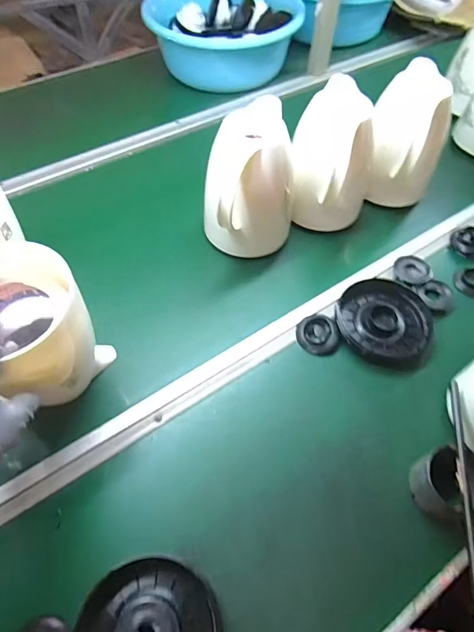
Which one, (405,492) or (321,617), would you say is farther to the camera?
(405,492)

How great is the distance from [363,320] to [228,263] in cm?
23.8

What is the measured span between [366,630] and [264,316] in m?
0.43

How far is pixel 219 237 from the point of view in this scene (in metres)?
0.69

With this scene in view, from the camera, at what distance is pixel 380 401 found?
57.7cm

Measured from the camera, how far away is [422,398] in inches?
22.84

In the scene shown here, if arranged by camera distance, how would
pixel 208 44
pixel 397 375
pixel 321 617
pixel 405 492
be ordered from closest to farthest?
1. pixel 321 617
2. pixel 405 492
3. pixel 397 375
4. pixel 208 44

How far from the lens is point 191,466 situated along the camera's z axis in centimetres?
52.3

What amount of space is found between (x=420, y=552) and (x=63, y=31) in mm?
2612

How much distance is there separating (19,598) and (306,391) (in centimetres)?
40.0

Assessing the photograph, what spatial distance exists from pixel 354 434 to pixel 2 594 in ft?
1.42

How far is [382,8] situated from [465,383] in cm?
106.4

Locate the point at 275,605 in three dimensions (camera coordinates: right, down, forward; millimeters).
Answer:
(40, 301, 443)

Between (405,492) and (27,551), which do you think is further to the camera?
(405,492)

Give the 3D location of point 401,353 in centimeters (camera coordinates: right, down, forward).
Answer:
(23.8, 5.4, 61.7)

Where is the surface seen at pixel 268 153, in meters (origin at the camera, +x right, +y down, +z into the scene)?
(0.043, -0.225, 0.588)

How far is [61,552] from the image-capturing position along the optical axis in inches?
18.59

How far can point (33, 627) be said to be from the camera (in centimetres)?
41.9

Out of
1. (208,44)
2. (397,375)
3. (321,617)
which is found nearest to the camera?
(321,617)

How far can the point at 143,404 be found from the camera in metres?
0.57

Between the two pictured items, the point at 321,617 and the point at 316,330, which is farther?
the point at 316,330

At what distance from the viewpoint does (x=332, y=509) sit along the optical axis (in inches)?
19.68

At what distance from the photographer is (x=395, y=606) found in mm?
457
